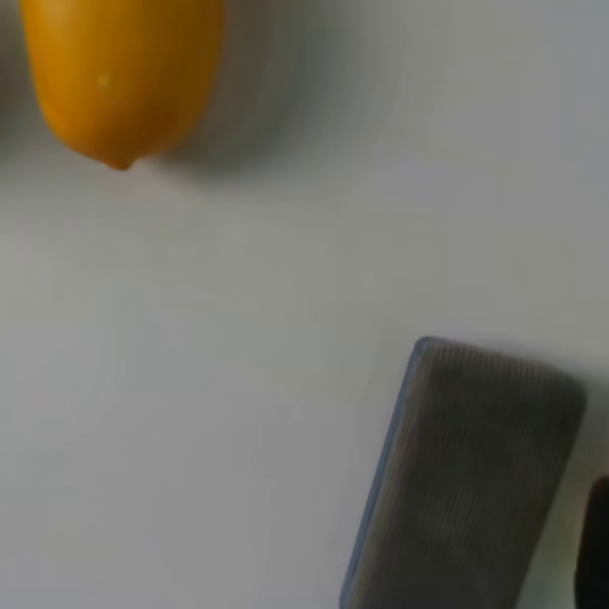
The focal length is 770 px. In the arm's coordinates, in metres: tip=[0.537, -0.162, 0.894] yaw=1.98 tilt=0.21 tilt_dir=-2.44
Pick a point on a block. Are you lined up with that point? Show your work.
Block: at (468, 470)
Spot straight below the gripper: (273, 302)
Offset right in the picture ≈ 0.067 m
Offset up in the picture ≈ -0.053 m
Picture right, in the arm's axes = (cos(yaw), sin(yaw)) = (cos(1.98), sin(1.98)) = (-0.398, 0.917)
Picture up, in the arm's axes = (-sin(yaw), cos(yaw)) = (-0.917, -0.398)
Move = offset right · picture right + offset up · picture up = 0.067 · (-0.398, 0.917) + (-0.053) · (-0.917, -0.398) = (0.022, 0.083) m
New position = tip + move = (0.537, -0.162) + (0.022, 0.083) = (0.559, -0.079) m
Length of the move = √(0.022² + 0.083²) = 0.086 m
Lined up (within 0.02 m)? 0.086 ≥ 0.02, so no
